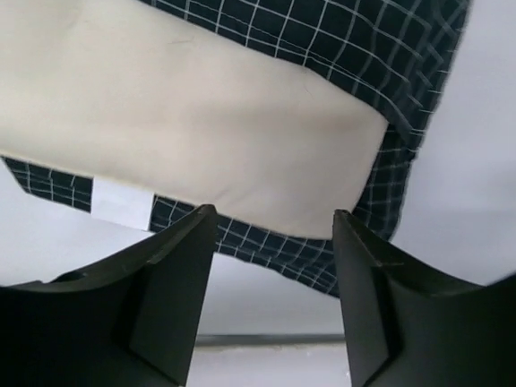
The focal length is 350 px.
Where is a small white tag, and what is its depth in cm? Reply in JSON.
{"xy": [121, 201], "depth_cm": 30.9}
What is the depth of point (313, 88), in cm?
21.6
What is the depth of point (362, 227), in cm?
11.4
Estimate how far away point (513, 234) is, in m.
0.373
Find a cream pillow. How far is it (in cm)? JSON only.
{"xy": [180, 108], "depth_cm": 20.9}
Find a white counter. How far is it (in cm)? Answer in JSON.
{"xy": [510, 137], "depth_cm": 33.4}
